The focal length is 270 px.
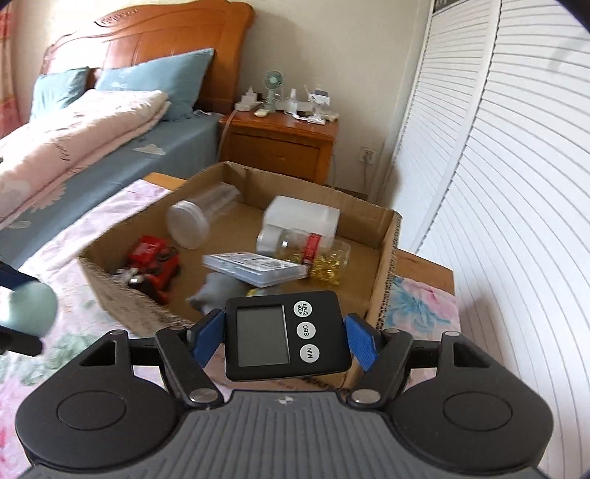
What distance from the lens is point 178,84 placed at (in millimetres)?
955

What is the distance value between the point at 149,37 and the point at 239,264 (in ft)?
5.050

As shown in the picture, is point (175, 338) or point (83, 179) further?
point (83, 179)

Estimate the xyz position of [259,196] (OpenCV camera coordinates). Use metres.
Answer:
(-0.036, -0.079, 0.379)

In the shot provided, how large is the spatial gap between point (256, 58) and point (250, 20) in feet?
0.726

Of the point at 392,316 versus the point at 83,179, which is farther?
the point at 83,179

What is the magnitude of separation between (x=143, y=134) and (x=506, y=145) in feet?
3.624

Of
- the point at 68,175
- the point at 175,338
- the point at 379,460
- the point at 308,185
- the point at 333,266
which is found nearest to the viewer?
the point at 379,460

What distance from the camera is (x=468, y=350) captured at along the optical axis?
7.1cm

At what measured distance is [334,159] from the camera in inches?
55.94

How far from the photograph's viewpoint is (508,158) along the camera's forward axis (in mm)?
341

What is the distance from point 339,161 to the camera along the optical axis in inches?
56.11

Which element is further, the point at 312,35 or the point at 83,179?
the point at 312,35

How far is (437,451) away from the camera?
0.035m

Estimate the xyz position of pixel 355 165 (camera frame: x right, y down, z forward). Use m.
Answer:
(0.382, -0.480, 1.423)

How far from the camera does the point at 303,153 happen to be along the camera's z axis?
3.436 ft

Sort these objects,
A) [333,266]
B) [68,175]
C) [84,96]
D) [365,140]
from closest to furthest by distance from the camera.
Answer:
1. [333,266]
2. [68,175]
3. [84,96]
4. [365,140]

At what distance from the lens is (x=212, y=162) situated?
1.095 meters

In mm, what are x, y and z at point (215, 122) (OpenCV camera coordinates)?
(-290, -546, 1030)

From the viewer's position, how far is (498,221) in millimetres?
365

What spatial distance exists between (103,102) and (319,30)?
1.041 meters

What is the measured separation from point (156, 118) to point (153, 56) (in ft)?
1.727

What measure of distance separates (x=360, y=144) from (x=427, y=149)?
22.34 inches
